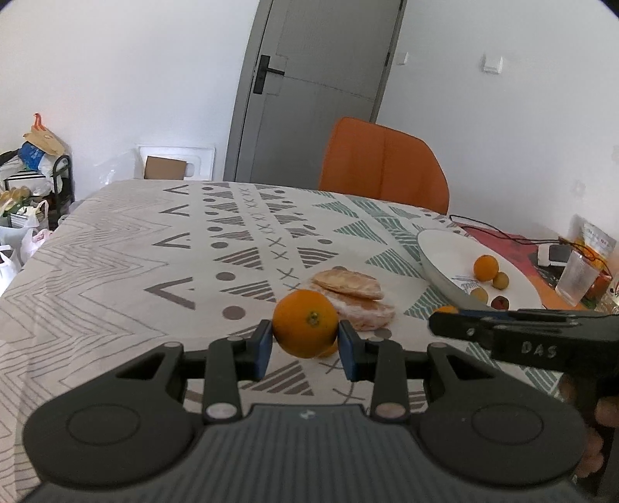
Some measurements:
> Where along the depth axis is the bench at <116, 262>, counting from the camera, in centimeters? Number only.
23.8
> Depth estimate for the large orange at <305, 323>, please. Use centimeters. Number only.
14.0
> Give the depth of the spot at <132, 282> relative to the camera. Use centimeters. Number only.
22.3
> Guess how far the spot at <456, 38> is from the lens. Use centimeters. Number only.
96.3
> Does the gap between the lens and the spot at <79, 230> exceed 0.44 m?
nope
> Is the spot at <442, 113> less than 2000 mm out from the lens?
yep
